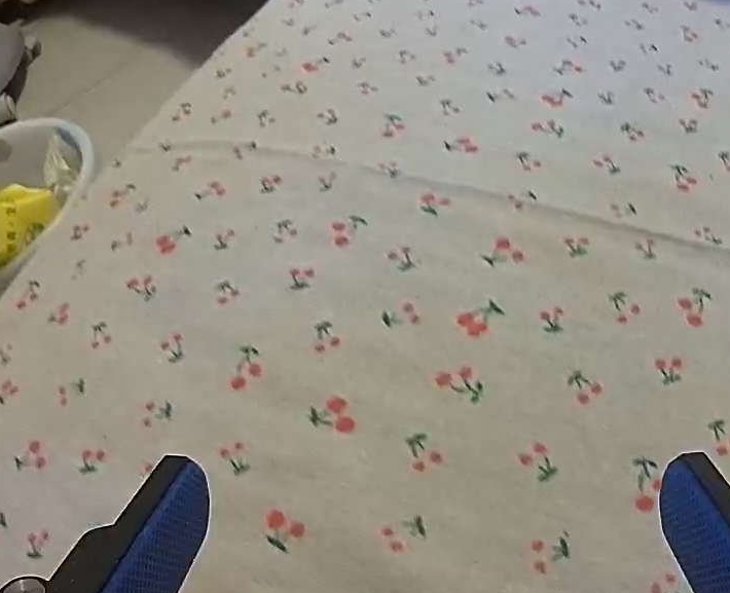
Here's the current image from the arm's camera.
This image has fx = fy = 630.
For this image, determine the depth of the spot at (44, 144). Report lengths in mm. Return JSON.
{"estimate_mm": 442}

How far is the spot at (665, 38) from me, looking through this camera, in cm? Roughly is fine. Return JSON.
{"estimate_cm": 35}

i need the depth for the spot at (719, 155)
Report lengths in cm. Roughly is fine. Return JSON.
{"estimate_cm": 28}

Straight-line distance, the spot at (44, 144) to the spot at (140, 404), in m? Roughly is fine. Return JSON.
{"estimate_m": 0.31}

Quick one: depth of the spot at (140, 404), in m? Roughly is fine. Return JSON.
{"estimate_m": 0.24}

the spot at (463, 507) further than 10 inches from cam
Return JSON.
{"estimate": false}

